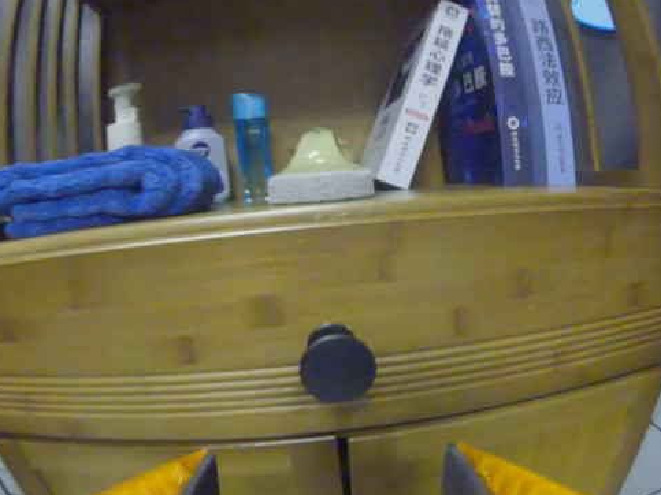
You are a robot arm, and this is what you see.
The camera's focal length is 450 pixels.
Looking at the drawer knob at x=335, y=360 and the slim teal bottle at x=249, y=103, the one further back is the slim teal bottle.
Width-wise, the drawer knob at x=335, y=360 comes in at 37mm.
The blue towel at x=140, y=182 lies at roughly 284mm from the camera.
